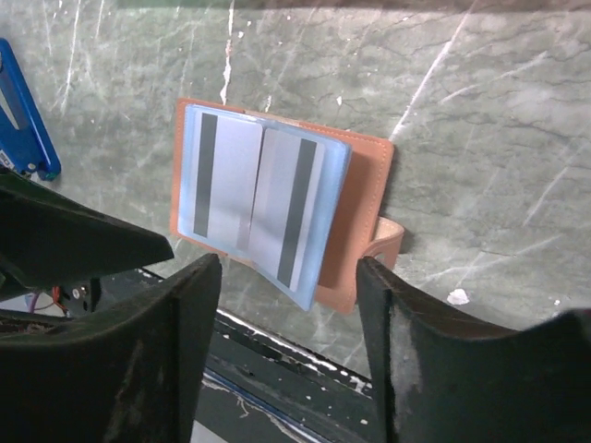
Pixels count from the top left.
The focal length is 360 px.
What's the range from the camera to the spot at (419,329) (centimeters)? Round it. 7
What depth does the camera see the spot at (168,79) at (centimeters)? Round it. 27
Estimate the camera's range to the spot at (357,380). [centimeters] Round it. 10
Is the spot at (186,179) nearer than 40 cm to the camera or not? Yes.
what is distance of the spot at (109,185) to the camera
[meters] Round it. 0.32
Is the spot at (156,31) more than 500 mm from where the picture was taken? No.
